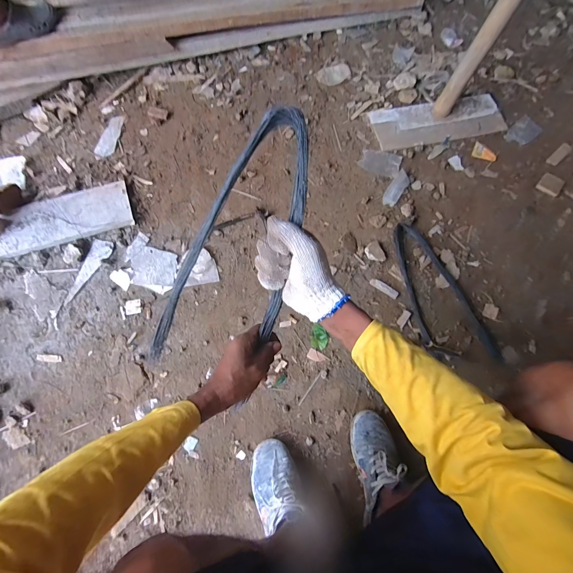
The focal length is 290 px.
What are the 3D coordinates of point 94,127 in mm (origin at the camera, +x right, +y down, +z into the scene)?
(-682, -563, 1046)

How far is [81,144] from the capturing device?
1.016 metres

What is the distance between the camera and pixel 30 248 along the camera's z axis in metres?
0.853

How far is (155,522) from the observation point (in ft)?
2.137

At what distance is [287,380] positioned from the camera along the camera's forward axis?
0.763 meters

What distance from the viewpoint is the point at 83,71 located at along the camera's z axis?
105.1 centimetres

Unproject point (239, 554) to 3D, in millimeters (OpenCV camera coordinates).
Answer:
(-45, 255, 279)

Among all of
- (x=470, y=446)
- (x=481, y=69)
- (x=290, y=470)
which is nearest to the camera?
(x=470, y=446)

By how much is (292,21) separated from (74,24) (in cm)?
79.9

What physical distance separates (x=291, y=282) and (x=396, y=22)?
162.3 centimetres

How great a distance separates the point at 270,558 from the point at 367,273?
2.338ft

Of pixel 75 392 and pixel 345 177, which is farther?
pixel 345 177

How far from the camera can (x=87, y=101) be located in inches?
42.77

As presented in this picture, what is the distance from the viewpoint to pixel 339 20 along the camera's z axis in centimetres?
125.5

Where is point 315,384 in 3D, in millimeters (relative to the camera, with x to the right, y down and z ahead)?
(75, 255, 762)

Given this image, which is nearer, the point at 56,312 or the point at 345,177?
the point at 56,312

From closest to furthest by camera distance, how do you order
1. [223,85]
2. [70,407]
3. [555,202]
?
1. [70,407]
2. [555,202]
3. [223,85]

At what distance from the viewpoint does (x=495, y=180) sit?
1029 mm

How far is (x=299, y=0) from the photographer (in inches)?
46.55

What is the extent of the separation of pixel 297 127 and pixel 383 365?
29.1cm

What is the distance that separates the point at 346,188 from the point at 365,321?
2.448 feet

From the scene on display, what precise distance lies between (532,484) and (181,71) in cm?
148.1

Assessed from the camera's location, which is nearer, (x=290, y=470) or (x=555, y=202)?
(x=290, y=470)
